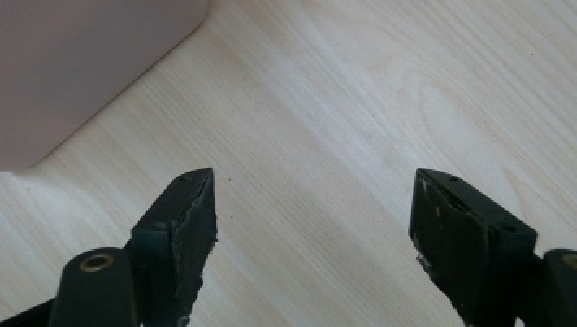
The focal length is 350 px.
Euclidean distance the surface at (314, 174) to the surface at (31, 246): 15 centimetres
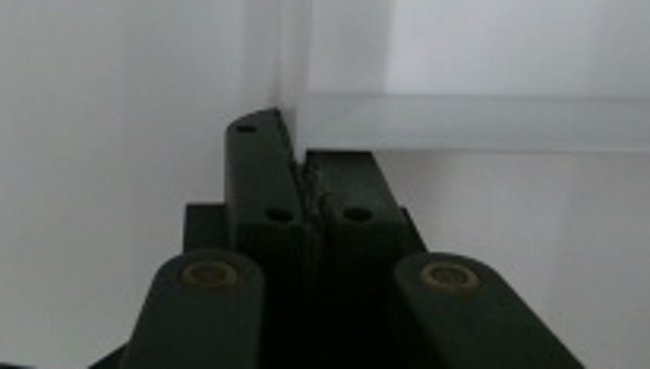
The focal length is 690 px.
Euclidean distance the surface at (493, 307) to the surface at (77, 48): 12 centimetres
